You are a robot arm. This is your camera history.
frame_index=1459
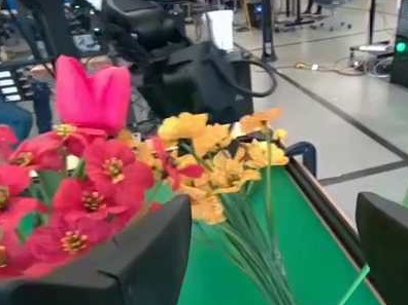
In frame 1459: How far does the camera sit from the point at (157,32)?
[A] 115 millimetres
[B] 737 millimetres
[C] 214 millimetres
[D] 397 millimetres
[D] 397 millimetres
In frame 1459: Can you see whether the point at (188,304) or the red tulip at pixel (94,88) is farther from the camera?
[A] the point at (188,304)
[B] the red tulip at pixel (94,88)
[A] the point at (188,304)
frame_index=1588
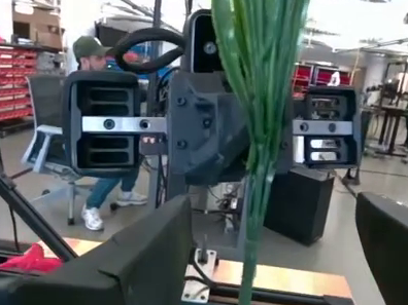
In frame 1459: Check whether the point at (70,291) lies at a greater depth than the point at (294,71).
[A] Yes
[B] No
[B] No
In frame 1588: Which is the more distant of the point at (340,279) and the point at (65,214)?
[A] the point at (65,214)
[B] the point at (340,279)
[A] the point at (65,214)
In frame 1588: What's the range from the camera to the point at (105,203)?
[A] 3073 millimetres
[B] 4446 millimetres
[A] 3073 millimetres
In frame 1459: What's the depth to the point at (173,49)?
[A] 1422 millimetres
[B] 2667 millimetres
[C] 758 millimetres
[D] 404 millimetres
[D] 404 millimetres
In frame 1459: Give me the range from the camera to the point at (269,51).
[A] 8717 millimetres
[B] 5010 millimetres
[B] 5010 millimetres
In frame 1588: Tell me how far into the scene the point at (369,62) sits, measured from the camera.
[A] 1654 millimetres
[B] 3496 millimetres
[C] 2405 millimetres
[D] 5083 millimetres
[D] 5083 millimetres
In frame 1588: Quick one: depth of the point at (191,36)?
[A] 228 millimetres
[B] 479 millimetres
[A] 228 millimetres
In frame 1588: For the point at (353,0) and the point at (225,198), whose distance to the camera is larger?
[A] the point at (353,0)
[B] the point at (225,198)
[A] the point at (353,0)
